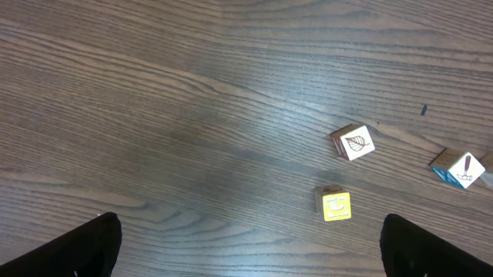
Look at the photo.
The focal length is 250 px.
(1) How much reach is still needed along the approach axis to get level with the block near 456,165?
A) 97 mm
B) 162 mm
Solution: B
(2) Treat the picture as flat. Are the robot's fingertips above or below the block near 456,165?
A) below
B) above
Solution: A
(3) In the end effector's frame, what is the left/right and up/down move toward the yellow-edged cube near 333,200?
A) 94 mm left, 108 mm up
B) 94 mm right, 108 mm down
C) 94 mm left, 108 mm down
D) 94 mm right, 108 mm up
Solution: B
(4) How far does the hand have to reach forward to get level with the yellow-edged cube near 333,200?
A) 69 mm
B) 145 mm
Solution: B
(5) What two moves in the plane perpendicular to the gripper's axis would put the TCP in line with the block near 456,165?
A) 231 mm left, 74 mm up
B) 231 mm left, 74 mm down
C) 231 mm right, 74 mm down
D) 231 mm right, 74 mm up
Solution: C
